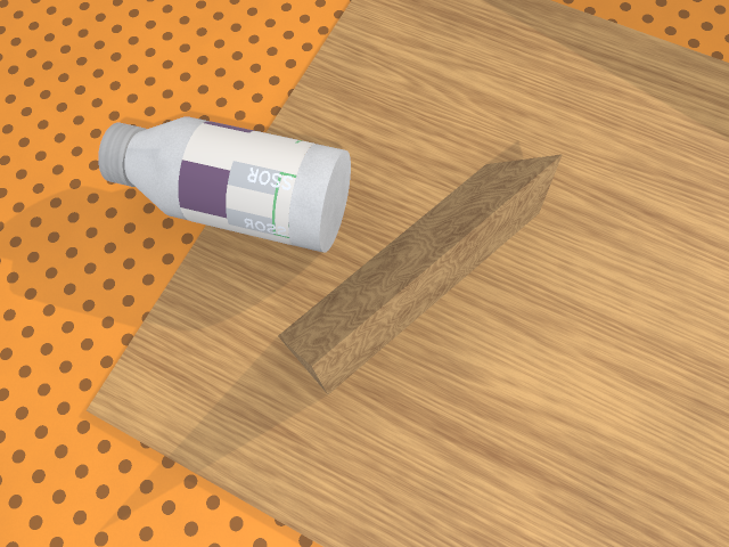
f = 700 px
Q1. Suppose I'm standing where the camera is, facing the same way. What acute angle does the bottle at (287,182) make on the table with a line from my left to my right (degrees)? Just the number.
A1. 16

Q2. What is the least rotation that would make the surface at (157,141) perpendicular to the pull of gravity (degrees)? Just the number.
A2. 27

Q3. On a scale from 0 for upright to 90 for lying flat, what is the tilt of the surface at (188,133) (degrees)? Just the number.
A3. 74

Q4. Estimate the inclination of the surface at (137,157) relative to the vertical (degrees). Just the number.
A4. 53

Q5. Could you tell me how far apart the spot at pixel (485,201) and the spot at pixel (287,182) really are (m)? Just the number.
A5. 0.089

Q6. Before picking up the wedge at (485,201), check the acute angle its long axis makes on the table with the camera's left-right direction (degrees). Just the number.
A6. 41

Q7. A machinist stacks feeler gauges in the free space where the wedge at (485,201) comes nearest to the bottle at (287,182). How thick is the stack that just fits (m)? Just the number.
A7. 0.017

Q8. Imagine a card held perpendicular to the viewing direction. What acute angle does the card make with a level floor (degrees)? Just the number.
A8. 21

